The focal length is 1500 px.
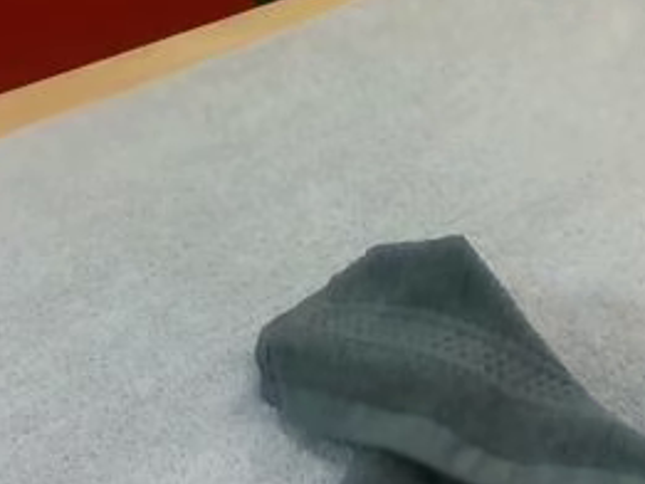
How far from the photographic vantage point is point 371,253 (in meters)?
0.690

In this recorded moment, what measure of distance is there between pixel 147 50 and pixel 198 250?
0.619ft

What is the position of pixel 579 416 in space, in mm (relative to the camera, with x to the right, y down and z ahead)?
(102, 69, 591)

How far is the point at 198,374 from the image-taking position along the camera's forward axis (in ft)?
2.078

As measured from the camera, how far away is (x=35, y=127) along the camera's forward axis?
0.782 m

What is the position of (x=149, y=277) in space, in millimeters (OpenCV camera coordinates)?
(-78, 16, 686)

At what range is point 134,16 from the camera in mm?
1303

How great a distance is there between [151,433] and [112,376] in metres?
0.040

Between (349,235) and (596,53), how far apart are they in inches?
9.10

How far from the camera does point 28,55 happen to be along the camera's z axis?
1265 mm

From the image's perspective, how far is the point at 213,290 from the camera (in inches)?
26.71

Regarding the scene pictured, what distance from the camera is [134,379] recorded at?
63.0 centimetres

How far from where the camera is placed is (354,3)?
2.964 ft

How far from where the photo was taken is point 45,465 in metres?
0.587

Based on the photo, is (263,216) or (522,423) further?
(263,216)

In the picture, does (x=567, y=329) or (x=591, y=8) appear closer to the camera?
(x=567, y=329)

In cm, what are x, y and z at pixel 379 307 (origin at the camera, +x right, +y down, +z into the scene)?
(2.4, 2.7, 63.3)

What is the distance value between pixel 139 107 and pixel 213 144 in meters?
0.051

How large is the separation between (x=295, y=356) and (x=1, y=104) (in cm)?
27.0

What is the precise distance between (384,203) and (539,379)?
0.164 metres

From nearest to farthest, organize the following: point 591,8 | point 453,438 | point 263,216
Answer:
point 453,438 < point 263,216 < point 591,8

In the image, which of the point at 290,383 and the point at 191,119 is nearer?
the point at 290,383

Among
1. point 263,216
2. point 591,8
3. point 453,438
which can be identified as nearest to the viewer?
point 453,438
